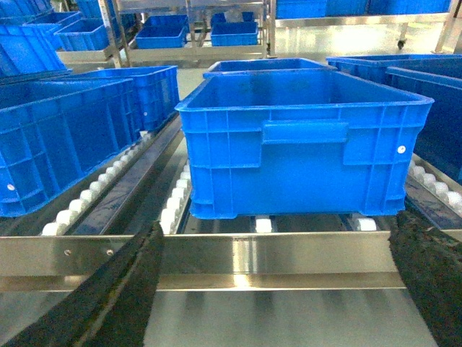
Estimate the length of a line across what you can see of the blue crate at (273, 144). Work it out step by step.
Actual size ≈ 29.4 cm
Opposite edges: (188, 146), (414, 141)
Apparent size = √((414 - 188)² + (146 - 141)²) = 226 px
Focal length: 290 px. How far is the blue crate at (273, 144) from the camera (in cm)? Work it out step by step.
Distance from the camera = focal length · actual size / apparent size = 290 · 29.4 / 226 = 37.7 cm
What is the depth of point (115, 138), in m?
0.677
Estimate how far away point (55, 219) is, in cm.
49.4
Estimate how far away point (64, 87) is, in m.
0.835
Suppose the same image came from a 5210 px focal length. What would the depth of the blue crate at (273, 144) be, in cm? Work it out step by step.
Distance from the camera = focal length · actual size / apparent size = 5210 · 29.4 / 226 = 677.8 cm
